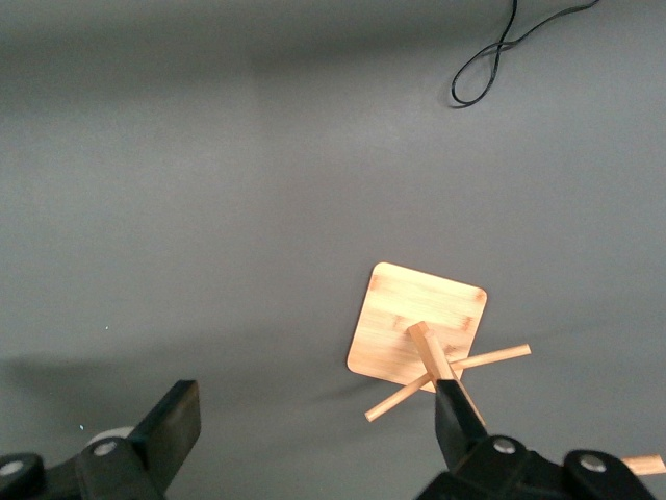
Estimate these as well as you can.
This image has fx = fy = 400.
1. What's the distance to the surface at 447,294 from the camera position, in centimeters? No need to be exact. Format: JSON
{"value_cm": 56}
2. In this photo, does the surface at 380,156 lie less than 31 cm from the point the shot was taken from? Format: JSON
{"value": false}
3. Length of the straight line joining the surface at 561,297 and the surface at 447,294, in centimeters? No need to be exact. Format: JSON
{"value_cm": 16}
